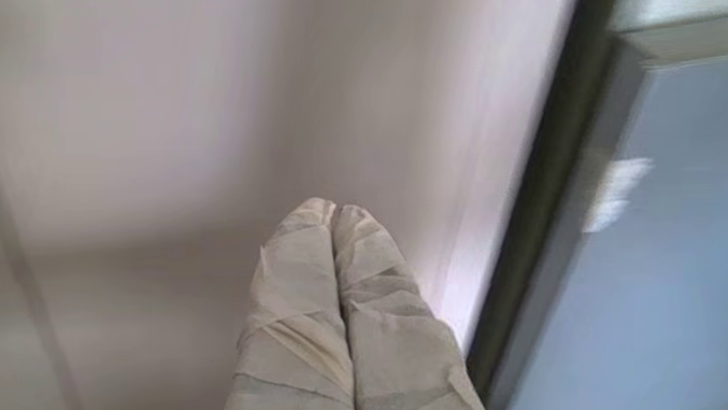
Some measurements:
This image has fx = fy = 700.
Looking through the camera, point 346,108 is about 64 centimeters away.
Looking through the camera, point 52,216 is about 52 centimeters away.
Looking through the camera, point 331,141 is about 66 centimeters away.
